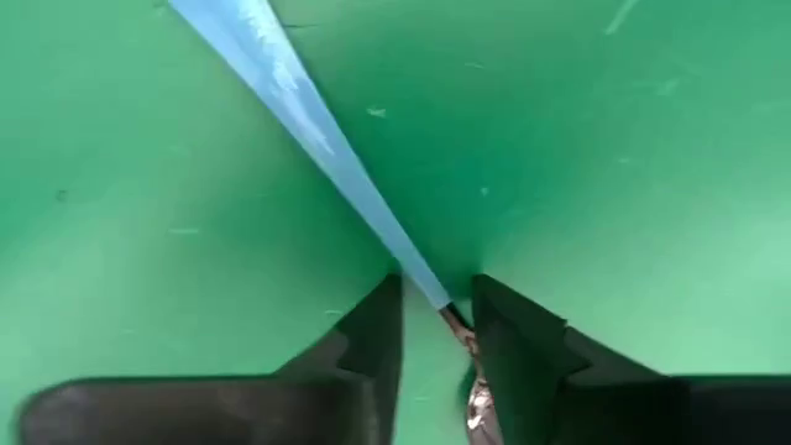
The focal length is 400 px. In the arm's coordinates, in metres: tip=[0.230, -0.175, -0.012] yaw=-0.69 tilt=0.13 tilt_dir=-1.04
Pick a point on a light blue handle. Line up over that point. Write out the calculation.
Light blue handle: pixel (315, 129)
Where the gripper would land: (435, 296)
Gap right in the picture ≈ -0.028 m
Gap up in the picture ≈ 0.047 m
Picture right, in the arm's axes = (cos(yaw), sin(yaw)) = (cos(-0.69), sin(-0.69)) = (0.771, -0.637)
Picture up, in the arm's axes = (-sin(yaw), cos(yaw)) = (0.637, 0.771)
Move = gap right × picture right + gap up × picture up = -0.028 × (0.771, -0.637) + 0.047 × (0.637, 0.771) = (0.008, 0.054) m
New position = tip + move = (0.230, -0.175) + (0.008, 0.054) = (0.238, -0.121) m
Length of the move = √(0.008² + 0.054²) = 0.055 m
Lined up before the move (within 0.02 m)? 0.055 ≥ 0.02, so no
